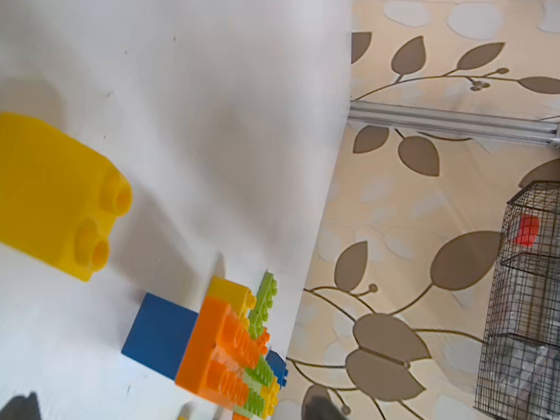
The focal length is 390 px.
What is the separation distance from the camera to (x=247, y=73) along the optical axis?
0.885ft

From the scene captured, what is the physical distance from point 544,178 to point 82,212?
0.973 m

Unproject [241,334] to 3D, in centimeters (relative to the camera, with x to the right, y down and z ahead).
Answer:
(-1.9, 5.1, 17.5)

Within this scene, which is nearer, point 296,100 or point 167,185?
point 167,185

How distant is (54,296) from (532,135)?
0.962 meters

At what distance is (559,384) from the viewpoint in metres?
0.703

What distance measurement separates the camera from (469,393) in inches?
32.51

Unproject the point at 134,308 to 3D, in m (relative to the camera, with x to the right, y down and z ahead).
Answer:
(-0.074, 0.047, 0.189)

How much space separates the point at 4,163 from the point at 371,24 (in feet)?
2.378

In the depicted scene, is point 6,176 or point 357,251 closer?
point 6,176

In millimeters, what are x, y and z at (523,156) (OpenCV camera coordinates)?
(453, -102, 923)

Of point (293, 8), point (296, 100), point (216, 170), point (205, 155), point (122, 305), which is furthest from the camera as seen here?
point (296, 100)

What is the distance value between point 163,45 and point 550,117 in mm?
906

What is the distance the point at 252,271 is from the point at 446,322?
1.897ft

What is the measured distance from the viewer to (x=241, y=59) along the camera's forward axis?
0.253 m

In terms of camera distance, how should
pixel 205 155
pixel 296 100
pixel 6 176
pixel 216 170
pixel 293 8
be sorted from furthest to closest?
1. pixel 296 100
2. pixel 293 8
3. pixel 216 170
4. pixel 205 155
5. pixel 6 176

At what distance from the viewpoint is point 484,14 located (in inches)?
26.45

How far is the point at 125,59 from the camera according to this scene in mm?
139

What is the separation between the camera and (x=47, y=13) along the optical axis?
9.9 cm

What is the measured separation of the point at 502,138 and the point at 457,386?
466mm

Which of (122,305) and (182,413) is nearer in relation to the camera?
(122,305)

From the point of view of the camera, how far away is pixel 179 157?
0.200m

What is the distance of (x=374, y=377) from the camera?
0.847 m
